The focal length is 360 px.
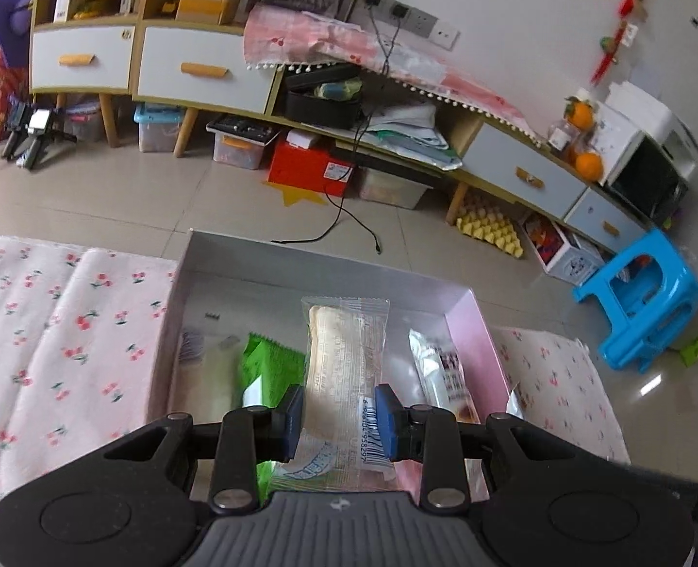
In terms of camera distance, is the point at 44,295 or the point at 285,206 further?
the point at 285,206

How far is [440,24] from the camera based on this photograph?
0.898 metres

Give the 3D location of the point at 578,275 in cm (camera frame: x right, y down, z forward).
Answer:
(92.4, -4.9, 124.6)

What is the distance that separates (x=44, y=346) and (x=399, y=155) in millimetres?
894

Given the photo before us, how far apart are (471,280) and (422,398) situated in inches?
31.84

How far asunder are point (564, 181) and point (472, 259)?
425 millimetres

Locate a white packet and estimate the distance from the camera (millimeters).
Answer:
[439, 372], 266 millimeters

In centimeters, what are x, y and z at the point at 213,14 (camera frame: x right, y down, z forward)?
(-31.2, -64.9, 63.7)

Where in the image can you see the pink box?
(480, 338)

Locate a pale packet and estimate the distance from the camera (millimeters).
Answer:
(206,372), 200 millimeters

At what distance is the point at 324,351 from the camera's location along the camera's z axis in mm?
153

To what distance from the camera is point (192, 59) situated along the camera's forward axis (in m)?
0.704

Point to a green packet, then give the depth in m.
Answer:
(264, 367), 0.195 m

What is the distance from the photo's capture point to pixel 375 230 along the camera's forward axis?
999mm

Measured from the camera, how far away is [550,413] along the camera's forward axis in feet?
1.047

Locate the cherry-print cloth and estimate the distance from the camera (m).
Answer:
(51, 348), 0.185 m

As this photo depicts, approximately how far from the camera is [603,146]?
944mm

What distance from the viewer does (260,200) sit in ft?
3.015

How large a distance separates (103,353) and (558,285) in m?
1.413

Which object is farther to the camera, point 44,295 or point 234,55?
point 234,55

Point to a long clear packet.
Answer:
(342, 362)

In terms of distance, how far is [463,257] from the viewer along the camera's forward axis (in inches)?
42.43

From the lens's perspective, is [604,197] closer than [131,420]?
No
